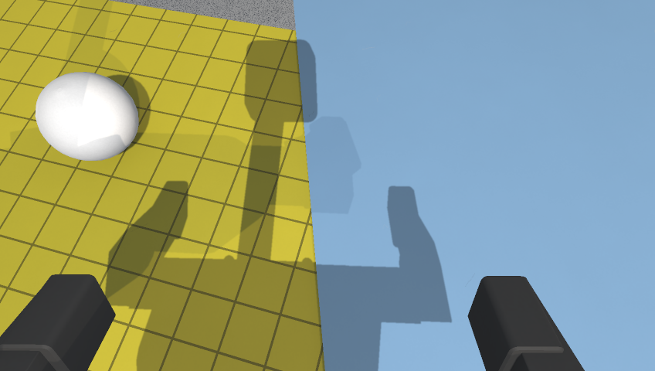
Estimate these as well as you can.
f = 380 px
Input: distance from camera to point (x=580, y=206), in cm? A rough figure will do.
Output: ~17 centimetres.
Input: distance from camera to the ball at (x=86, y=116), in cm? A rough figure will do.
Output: ~17 centimetres.
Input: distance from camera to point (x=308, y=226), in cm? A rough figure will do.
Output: ~18 centimetres.
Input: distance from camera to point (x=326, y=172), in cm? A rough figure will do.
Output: ~19 centimetres.
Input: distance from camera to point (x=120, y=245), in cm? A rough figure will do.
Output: ~18 centimetres.
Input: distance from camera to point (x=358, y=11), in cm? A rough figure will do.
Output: ~23 centimetres.
